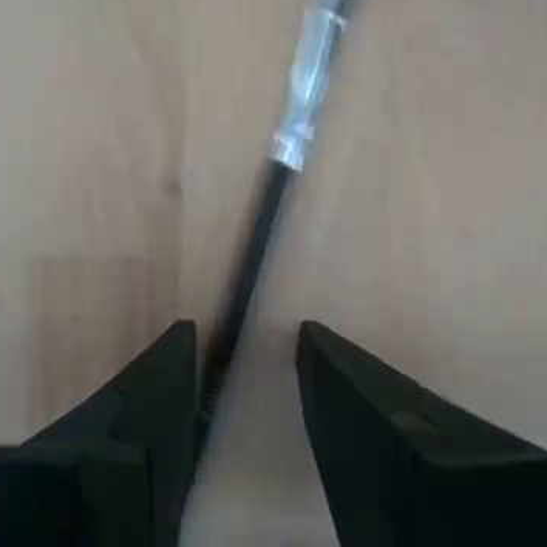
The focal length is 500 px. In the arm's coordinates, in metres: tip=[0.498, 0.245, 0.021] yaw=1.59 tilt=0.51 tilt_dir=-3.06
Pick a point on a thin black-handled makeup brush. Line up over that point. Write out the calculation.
Thin black-handled makeup brush: at (323, 23)
Where the gripper would land: (250, 353)
Error right in the picture: about 0.016 m
Error up in the picture: about 0.071 m
Picture right, in the arm's axes = (cos(yaw), sin(yaw)) = (cos(1.59), sin(1.59)) = (-0.019, 1.000)
Picture up, in the arm's axes = (-sin(yaw), cos(yaw)) = (-1.000, -0.019)
Move = error right * picture right + error up * picture up = 0.016 * (-0.019, 1.000) + 0.071 * (-1.000, -0.019) = (-0.071, 0.015) m
Goal = tip + move = (0.498, 0.245) + (-0.071, 0.015) = (0.427, 0.260) m
Length of the move = sqrt((-0.071)^2 + 0.015^2) = 0.073 m
Lined up already (within 0.02 m)? 0.073 >= 0.02, so no
